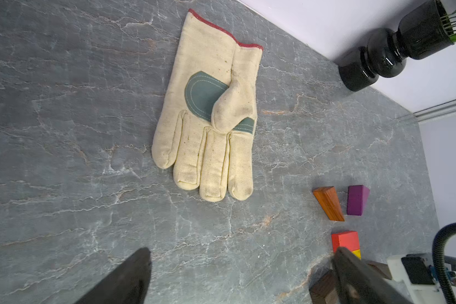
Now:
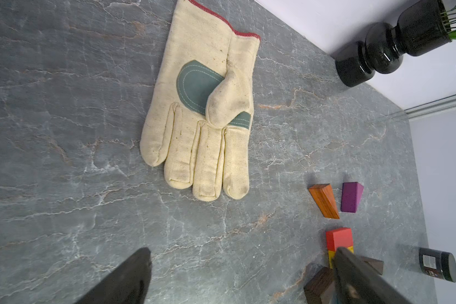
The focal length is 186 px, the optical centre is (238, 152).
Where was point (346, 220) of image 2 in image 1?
[352, 223]
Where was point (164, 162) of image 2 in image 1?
[173, 165]
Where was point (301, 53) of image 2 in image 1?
[304, 61]
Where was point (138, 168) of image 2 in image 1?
[150, 171]
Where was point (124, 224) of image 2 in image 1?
[137, 222]
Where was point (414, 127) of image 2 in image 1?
[424, 130]
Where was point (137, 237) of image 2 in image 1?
[148, 234]
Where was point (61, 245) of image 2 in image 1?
[82, 239]
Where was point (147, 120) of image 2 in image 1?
[158, 127]
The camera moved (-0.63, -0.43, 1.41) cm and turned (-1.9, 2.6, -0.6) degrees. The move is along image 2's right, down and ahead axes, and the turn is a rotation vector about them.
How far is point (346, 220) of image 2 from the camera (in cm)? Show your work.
Match in image 1: (352, 223)
Lens distortion: small, but non-square pixels can throw off triangulation
Estimated depth ≈ 38.0 cm
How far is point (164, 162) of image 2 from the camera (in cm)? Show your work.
Match in image 1: (173, 165)
Lens distortion: small
Corrected for the turn = (173, 165) rotated by (1.9, -2.6, 0.6) degrees = (163, 158)
Shift in y = 158 - 162 = -4 px, too small to triangulate
Estimated depth ≈ 21.3 cm
